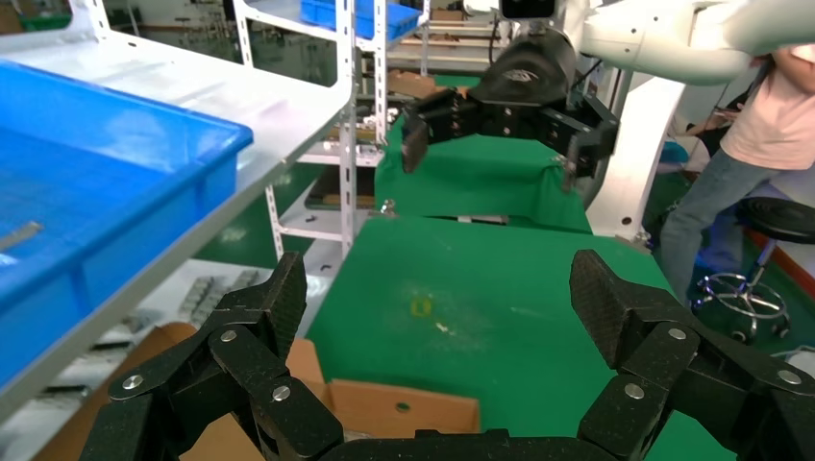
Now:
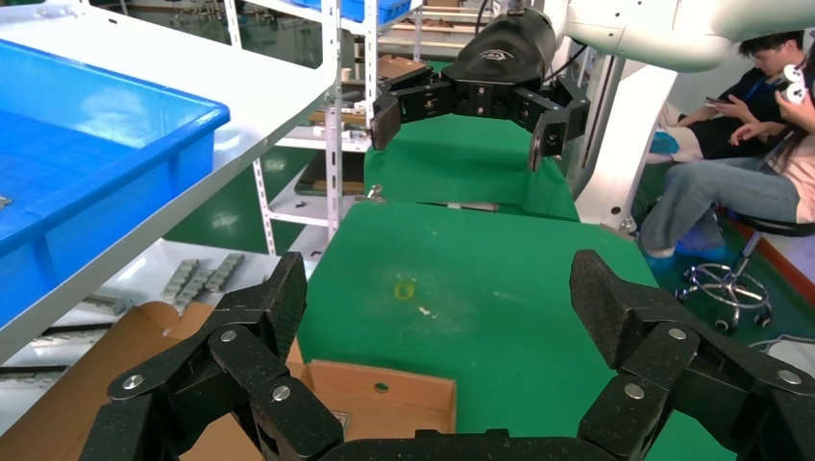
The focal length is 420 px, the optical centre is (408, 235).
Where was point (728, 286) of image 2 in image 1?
[744, 296]
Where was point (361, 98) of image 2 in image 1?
[370, 113]
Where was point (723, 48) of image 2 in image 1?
[740, 62]
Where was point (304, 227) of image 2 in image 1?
[313, 241]
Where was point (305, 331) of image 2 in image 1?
[324, 349]
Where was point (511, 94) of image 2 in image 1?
[538, 115]
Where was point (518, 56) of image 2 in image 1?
[542, 76]
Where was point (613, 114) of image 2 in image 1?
[622, 125]
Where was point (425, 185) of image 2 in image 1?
[435, 199]
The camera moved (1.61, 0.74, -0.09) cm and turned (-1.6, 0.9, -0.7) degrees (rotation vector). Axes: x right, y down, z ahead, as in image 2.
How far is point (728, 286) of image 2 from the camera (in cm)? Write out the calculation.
In image 1: (744, 296)
Lens distortion: small
With the camera's turn undone = (744, 296) rotated by (1.6, -0.9, 0.7) degrees = (731, 287)
Shift in x = 731 − 728 = 3 px, too small to triangulate
Depth ≈ 183.8 cm
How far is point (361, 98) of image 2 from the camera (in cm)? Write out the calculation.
In image 1: (370, 113)
Lens distortion: small
With the camera's turn undone = (370, 113) rotated by (1.6, -0.9, 0.7) degrees = (365, 99)
Shift in x = 365 − 361 = 4 px, too small to triangulate
Depth ≈ 185.7 cm
